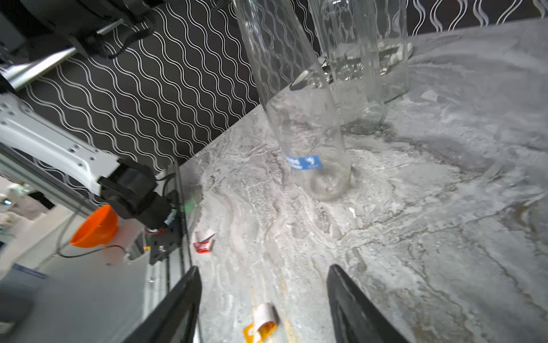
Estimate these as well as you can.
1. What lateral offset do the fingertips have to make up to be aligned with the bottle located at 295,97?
right 3 cm
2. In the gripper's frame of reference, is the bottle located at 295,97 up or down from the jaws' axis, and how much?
up 6 cm
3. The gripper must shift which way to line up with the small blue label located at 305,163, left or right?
right
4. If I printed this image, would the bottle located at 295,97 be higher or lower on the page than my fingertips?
higher
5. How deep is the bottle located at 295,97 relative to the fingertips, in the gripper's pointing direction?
13 cm
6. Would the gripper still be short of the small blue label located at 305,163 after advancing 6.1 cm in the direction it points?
yes
